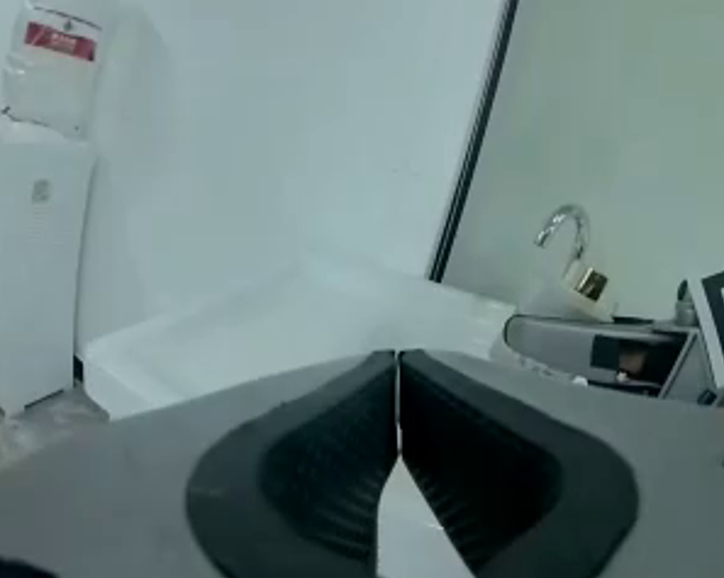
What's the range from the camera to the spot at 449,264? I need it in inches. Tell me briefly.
From the lens, the spot at 449,264 is about 34.3 in away.

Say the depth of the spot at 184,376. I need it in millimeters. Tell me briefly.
From where the picture was taken, the spot at 184,376 is about 353 mm away.

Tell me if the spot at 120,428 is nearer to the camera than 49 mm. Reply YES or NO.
NO

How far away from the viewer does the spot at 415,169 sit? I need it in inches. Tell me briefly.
The estimated depth of the spot at 415,169 from the camera is 27.1 in.

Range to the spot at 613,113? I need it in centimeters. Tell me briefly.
The camera is separated from the spot at 613,113 by 68.0 cm.

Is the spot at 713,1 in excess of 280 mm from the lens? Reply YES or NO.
YES

